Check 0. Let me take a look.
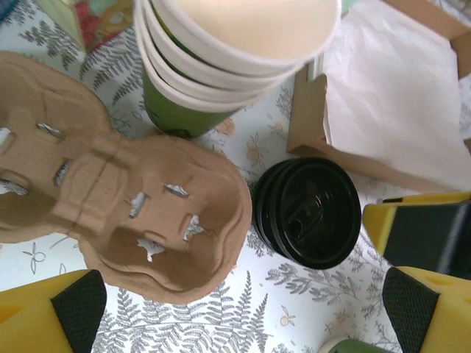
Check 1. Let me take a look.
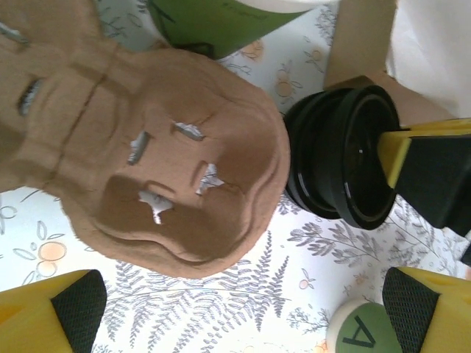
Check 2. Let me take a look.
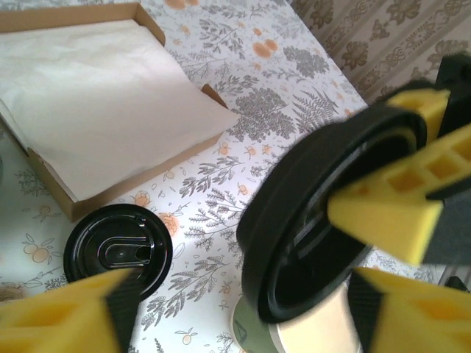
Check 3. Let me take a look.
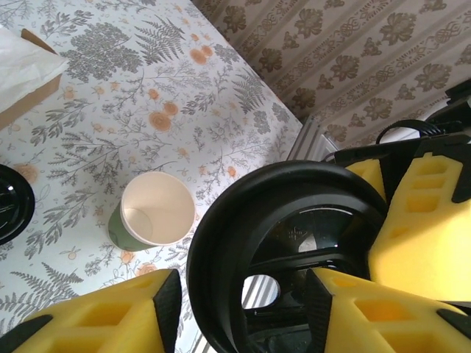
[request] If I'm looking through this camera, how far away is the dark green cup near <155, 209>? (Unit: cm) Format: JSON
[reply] {"answer_cm": 40.9}
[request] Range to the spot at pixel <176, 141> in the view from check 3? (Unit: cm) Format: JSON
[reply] {"answer_cm": 50.9}
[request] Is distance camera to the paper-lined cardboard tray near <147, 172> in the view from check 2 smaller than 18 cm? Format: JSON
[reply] {"answer": false}
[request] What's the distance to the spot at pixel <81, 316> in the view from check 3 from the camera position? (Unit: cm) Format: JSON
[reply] {"answer_cm": 6.5}
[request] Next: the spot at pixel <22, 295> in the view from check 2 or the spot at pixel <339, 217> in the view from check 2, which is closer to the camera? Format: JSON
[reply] {"answer": "spot at pixel <339, 217> in the view from check 2"}
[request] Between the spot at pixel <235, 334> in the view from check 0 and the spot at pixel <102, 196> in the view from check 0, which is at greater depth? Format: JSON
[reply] {"answer": "spot at pixel <235, 334> in the view from check 0"}
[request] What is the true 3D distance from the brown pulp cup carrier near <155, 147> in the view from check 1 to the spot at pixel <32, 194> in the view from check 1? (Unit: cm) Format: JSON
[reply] {"answer_cm": 7.0}
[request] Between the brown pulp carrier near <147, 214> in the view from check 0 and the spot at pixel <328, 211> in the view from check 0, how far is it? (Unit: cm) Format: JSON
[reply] {"answer_cm": 15.9}
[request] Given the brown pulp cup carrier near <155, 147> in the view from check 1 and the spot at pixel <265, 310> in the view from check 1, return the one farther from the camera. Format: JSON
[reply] {"answer": "spot at pixel <265, 310> in the view from check 1"}
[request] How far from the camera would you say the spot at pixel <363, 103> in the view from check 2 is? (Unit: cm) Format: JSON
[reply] {"answer_cm": 65.9}
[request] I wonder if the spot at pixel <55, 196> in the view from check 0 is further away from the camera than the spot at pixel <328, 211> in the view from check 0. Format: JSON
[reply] {"answer": false}
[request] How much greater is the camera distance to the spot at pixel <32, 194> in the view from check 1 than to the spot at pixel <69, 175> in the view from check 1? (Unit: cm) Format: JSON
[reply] {"answer_cm": 2.6}
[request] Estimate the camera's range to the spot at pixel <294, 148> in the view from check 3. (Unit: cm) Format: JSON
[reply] {"answer_cm": 71.8}
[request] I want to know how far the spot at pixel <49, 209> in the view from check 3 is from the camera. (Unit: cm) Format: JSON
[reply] {"answer_cm": 35.1}
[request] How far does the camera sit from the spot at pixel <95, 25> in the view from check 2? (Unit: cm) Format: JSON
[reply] {"answer_cm": 35.0}
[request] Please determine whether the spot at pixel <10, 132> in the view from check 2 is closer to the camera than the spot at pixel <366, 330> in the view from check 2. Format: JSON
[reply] {"answer": false}
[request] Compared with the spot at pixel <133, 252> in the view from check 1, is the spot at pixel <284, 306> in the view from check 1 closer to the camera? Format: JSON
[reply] {"answer": false}
